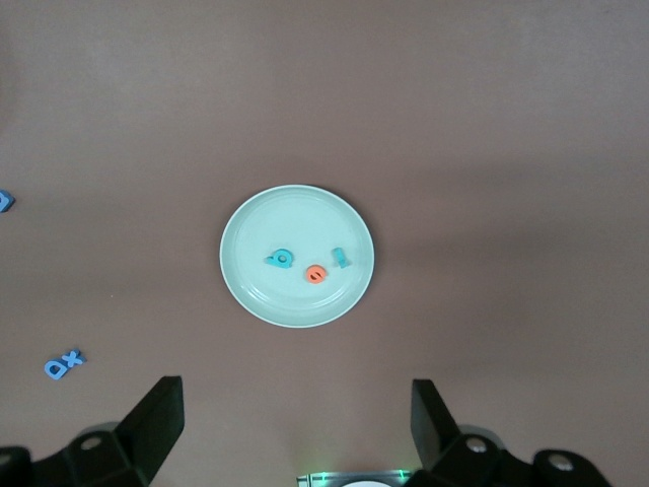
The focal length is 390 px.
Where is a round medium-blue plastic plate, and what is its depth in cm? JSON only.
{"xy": [305, 220], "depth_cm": 50.8}
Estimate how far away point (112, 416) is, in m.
0.622
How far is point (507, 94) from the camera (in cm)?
46.0
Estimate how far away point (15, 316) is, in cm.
56.1
